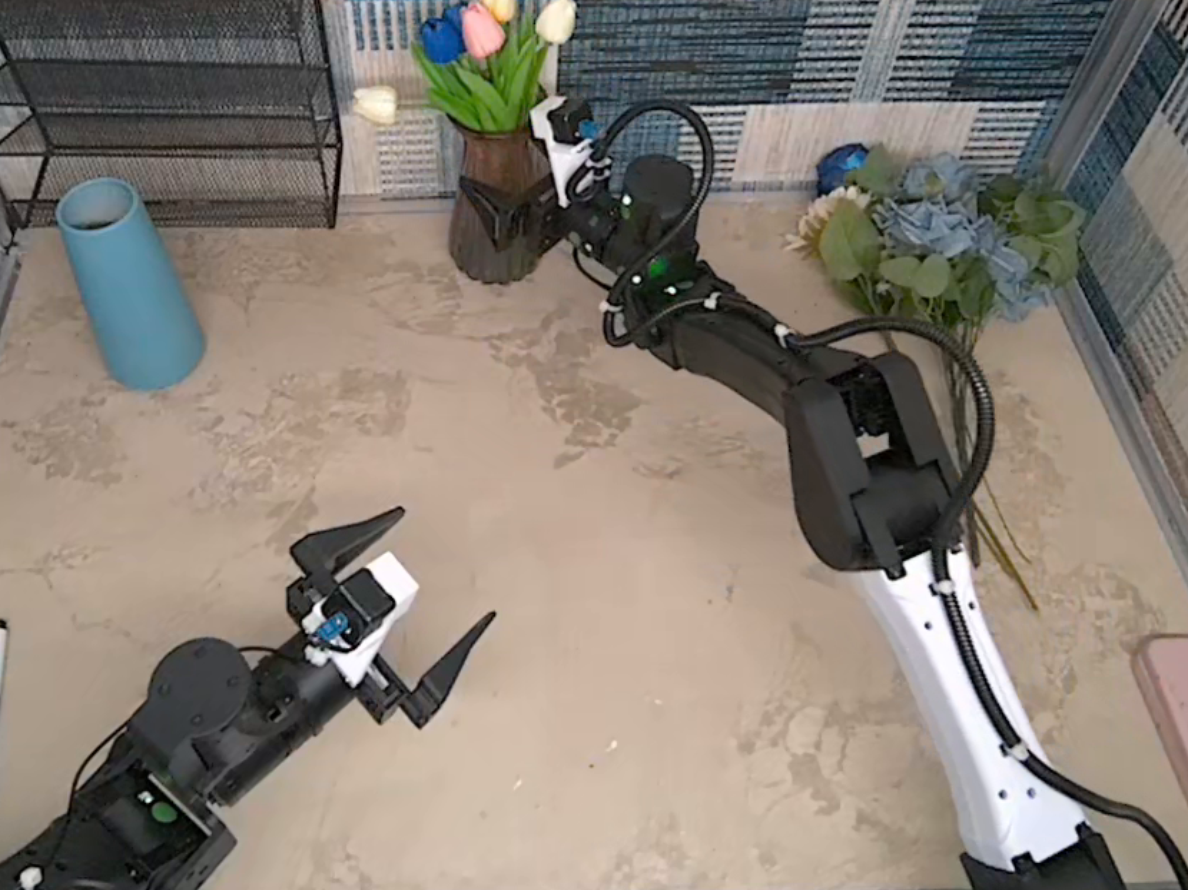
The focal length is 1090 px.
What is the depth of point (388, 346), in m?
1.128
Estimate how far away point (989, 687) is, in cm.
68.6
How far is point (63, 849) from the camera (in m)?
0.585
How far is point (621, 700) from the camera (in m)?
0.877
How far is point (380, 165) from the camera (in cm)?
123.5
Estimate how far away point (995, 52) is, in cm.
114.9
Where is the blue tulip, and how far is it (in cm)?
(440, 50), 95.8 cm
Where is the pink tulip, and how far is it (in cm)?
(485, 96), 99.4 cm
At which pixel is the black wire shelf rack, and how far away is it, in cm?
(178, 57), 112.1 cm
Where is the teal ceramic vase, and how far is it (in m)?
(149, 334), 1.050 m
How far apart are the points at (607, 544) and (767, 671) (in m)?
0.175
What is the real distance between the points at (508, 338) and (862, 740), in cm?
49.2
